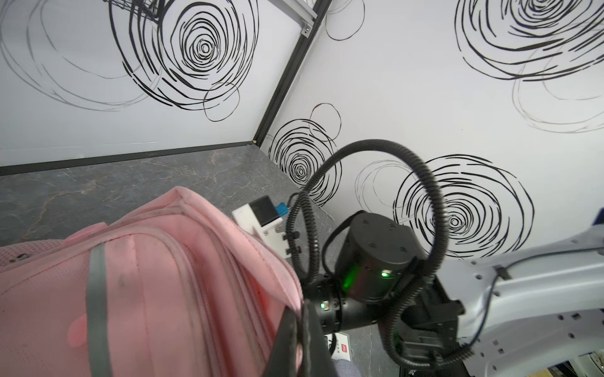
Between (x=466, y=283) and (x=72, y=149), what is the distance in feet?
2.16

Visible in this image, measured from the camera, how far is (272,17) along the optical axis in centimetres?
54.9

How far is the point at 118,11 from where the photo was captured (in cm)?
33.8

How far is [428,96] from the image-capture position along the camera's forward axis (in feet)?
1.84

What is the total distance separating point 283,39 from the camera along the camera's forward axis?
624 millimetres

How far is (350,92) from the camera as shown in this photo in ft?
2.15

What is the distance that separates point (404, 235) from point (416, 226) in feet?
1.75

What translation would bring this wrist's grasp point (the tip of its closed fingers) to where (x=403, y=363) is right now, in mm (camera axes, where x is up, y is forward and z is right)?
(-109, 115, 104)

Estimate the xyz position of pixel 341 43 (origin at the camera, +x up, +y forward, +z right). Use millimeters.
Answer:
(421, 637, 125)

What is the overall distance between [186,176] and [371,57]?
59.0 cm

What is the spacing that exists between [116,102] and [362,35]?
62.9cm

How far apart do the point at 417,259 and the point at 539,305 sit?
0.425 feet

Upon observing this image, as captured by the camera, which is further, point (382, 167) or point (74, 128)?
point (382, 167)

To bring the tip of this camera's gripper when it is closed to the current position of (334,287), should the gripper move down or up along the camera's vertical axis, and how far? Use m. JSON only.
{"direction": "down", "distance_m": 0.040}

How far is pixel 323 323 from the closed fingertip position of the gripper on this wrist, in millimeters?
132

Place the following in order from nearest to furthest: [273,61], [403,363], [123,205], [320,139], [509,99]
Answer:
[403,363] < [123,205] < [509,99] < [273,61] < [320,139]

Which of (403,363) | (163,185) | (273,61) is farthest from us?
(273,61)

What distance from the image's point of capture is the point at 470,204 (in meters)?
0.57

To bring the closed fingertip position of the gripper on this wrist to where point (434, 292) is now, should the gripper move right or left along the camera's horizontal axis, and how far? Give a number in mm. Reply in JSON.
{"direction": "right", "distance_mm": 142}

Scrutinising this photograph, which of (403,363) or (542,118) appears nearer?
(403,363)

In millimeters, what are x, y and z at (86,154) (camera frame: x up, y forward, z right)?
(72, 424, -432)

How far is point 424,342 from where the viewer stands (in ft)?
0.67

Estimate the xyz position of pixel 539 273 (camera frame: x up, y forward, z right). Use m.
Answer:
(-0.072, 0.199, 0.227)

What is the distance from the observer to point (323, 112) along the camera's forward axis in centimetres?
71.2

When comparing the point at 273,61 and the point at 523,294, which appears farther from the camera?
the point at 273,61

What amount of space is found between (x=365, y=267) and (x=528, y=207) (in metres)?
0.61

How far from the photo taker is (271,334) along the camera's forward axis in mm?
133
